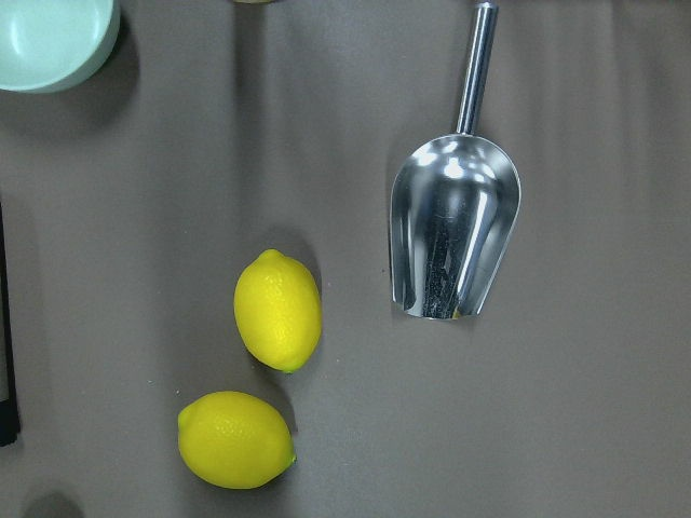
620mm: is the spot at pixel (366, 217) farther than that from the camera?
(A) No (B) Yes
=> A
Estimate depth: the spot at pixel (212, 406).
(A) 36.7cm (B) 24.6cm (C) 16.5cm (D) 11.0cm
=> A
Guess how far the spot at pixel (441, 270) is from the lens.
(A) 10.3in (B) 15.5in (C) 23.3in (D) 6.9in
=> B
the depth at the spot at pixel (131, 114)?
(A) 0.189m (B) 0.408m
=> B
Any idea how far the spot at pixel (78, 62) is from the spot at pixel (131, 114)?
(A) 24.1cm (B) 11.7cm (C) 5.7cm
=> C
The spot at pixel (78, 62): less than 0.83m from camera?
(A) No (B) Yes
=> B
